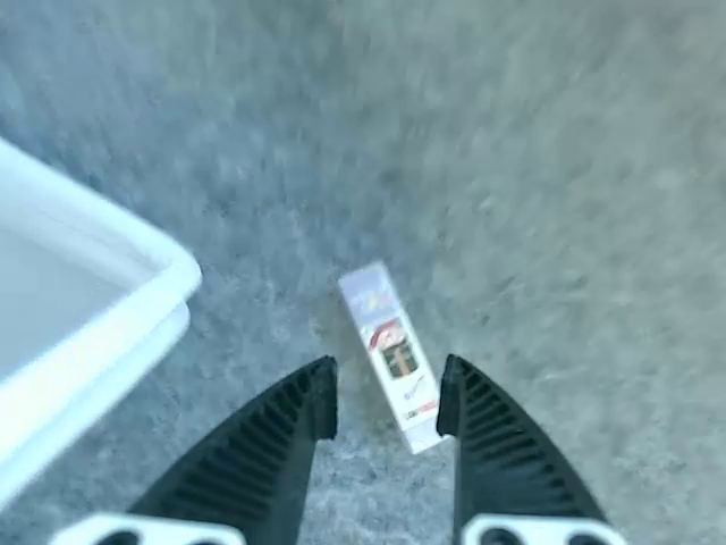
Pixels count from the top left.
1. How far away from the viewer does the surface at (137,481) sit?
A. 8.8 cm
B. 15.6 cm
B
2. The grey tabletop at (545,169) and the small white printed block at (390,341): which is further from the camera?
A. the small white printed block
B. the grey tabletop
B
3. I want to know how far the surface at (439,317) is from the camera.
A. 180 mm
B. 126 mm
A
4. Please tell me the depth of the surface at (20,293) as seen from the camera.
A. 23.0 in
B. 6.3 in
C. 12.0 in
B
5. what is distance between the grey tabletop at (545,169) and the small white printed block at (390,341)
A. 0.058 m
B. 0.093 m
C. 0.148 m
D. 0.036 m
B
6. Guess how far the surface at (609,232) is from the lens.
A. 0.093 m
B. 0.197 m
B
